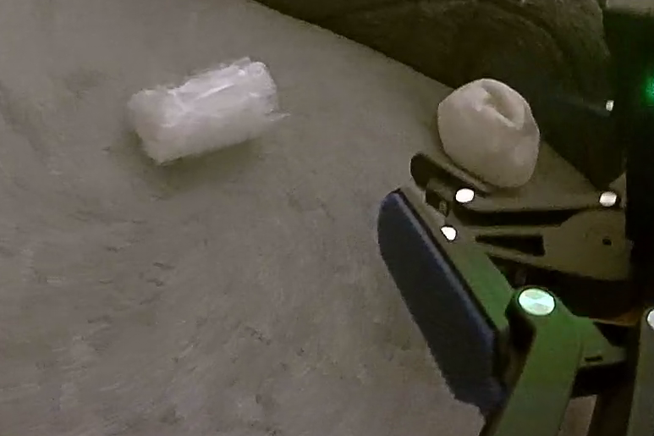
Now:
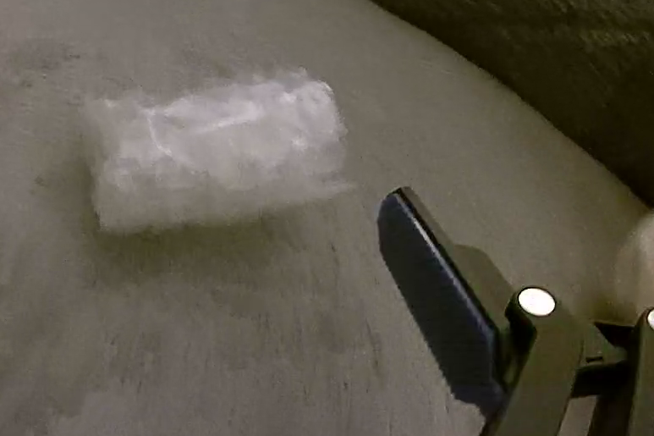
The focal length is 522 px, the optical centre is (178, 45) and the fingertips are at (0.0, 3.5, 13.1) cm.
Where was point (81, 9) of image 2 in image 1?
[97, 44]
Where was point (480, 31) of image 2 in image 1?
[352, 18]
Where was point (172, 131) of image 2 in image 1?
[187, 99]
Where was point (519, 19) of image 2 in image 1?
[377, 4]
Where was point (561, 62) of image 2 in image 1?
[410, 27]
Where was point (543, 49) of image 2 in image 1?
[396, 21]
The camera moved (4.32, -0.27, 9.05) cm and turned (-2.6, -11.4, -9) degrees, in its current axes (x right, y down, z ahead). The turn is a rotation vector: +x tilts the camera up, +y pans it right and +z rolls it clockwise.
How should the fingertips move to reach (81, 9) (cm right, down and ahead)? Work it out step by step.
Match in image 1: (97, 44)
Lens distortion: small
With the camera's turn undone = (97, 44) rotated by (2.6, 11.4, 9) degrees = (204, 16)
Parallax in x = 204 - 81 = 123 px
Pixels from centre = 204 - 178 = 26 px
Depth = (focal length · move right - pixels from centre · move ahead) / parallax = (522 · 4.32 - 26 · 9.05) / 123 = (2255.04 - 235.3) / 123 = 2019.74 / 123 = 16.4 cm
Right of the camera = (x - centre x) · depth / focal length = (81 - 178) · 16.4 / 522 = -3.0 cm
Down from the camera = (y - centre y) · depth / focal length = (9 - 45) · 16.4 / 522 = -1.1 cm
Offset = (right, down, depth) - fingertips = (-3.0, -1.1, 16.4) - (0.0, 3.5, 13.1) = (-3.0, -4.6, 3.3) cm
Between the fingers? no
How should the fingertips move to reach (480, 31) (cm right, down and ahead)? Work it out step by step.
Match in image 1: (352, 18)
Lens distortion: too large to triangulate
Estimated depth ≈ 18.5 cm
Right of the camera ≈ 12.2 cm
Down from the camera ≈ -0.5 cm
Offset = (right, down, depth) - fingertips = (12.2, -0.5, 18.5) - (0.0, 3.5, 13.1) = (12.2, -4.0, 5.4) cm
Between the fingers? no
